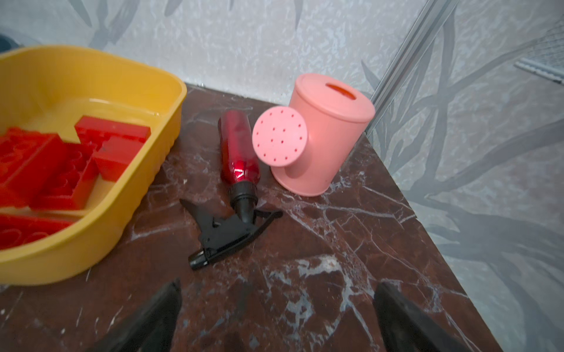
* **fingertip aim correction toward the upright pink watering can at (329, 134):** Right by 5.9 centimeters; up by 3.2 centimeters
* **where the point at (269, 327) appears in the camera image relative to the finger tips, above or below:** Below
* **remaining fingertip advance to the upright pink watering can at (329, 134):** 13.9 centimeters
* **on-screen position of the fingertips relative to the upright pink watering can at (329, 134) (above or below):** Below
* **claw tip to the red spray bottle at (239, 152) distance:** 16.4 centimeters
